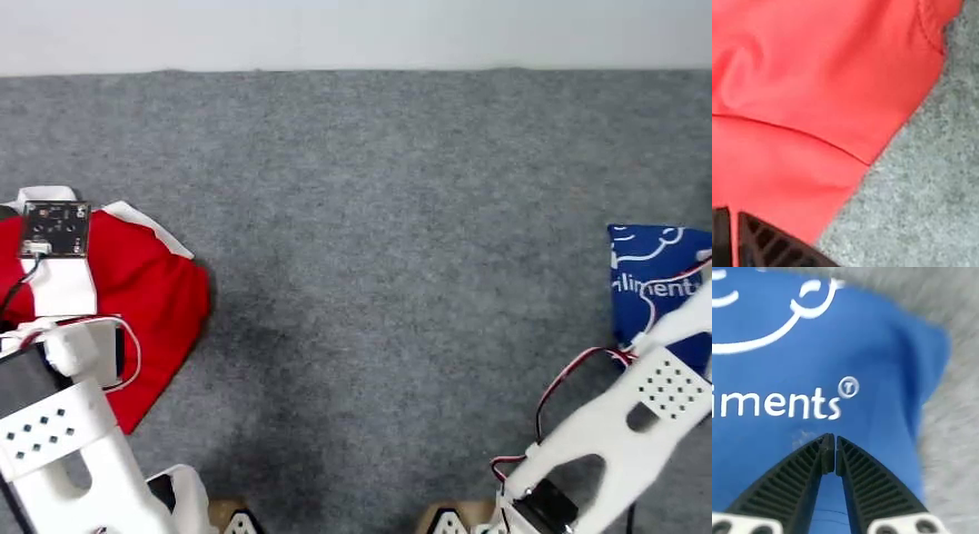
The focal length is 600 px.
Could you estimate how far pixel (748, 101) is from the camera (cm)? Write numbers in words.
nineteen centimetres
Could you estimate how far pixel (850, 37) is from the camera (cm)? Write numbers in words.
nineteen centimetres
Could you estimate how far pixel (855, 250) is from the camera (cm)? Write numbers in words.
twenty-two centimetres
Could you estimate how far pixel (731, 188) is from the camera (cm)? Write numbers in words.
nineteen centimetres
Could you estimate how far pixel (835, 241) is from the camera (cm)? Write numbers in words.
twenty-two centimetres
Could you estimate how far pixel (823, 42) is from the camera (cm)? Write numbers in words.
nineteen centimetres
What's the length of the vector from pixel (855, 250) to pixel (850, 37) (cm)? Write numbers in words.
eight centimetres
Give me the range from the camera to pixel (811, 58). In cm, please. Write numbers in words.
nineteen centimetres
